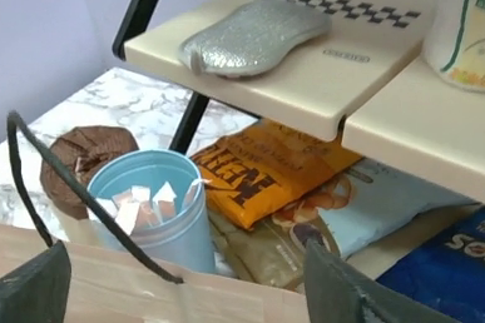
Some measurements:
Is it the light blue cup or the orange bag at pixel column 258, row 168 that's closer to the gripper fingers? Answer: The light blue cup.
